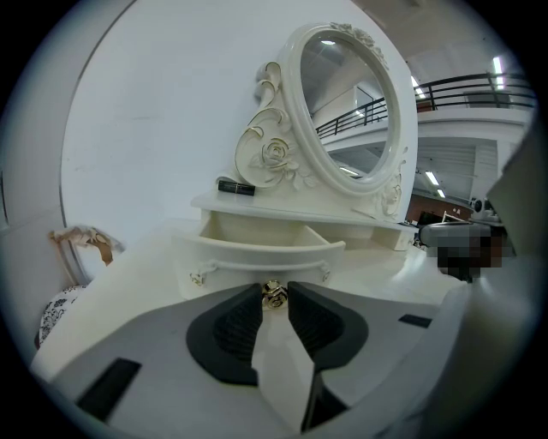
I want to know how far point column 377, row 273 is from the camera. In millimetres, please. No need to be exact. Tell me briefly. Close to 220 millimeters.
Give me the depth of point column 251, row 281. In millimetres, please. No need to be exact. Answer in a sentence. The depth is 102 millimeters.
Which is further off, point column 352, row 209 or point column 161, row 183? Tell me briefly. point column 352, row 209
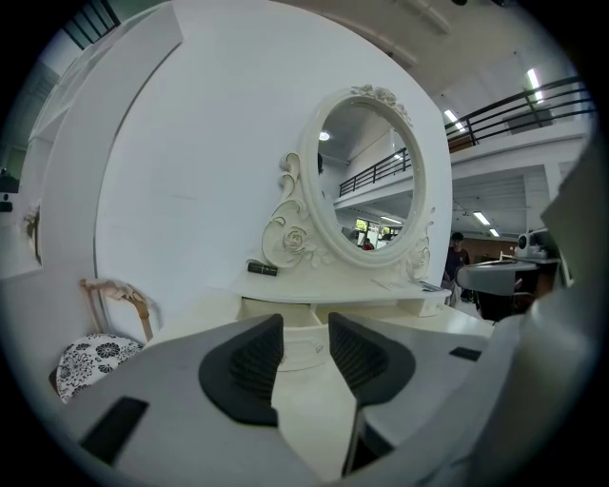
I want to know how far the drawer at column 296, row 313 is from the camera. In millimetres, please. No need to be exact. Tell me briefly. Close to 277 millimeters.
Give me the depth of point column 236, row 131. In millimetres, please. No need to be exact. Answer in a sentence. The depth is 326 millimeters.
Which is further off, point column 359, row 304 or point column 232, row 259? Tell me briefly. point column 359, row 304
